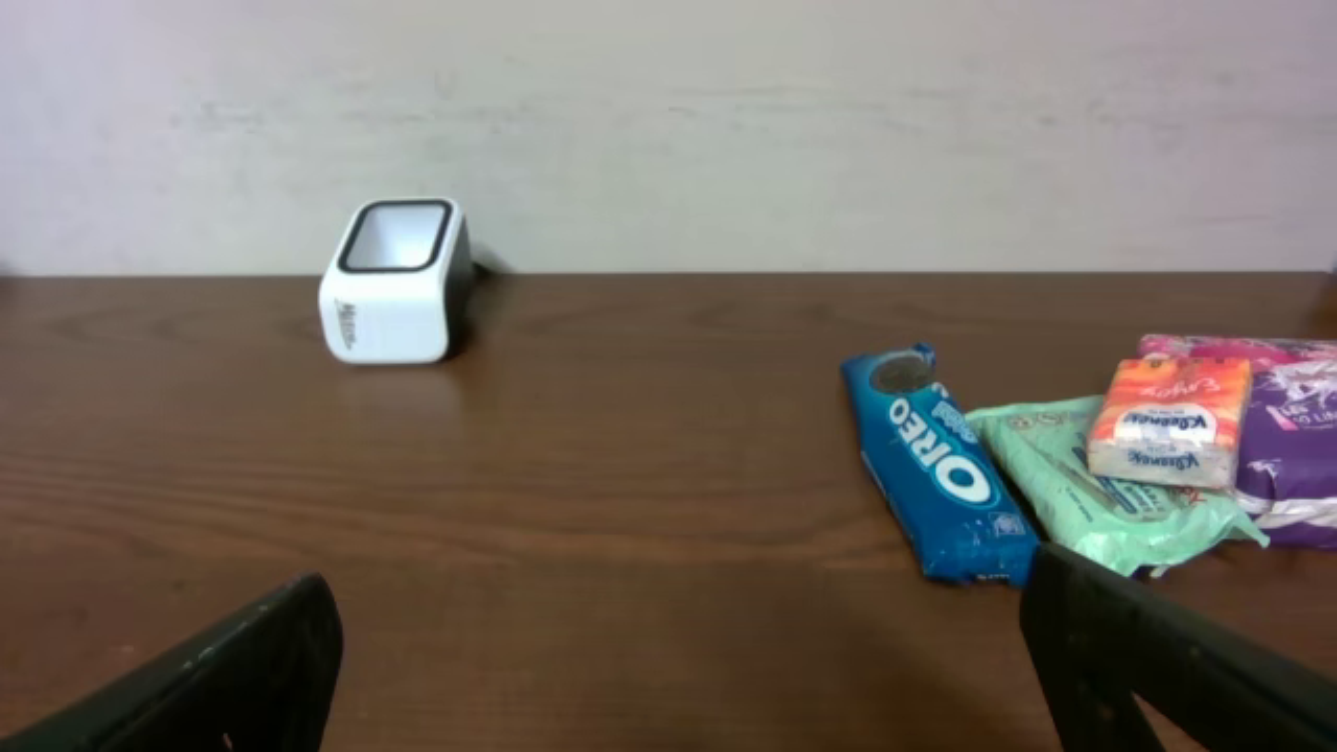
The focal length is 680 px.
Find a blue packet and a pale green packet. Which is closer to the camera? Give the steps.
Blue packet: pixel (934, 477), depth ≈ 32.6 cm
Pale green packet: pixel (1131, 523), depth ≈ 29.3 cm
Compare the depths: 29.3 < 32.6
Answer: pale green packet
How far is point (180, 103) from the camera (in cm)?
56.8
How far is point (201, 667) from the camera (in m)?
0.067
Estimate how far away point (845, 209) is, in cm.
58.2
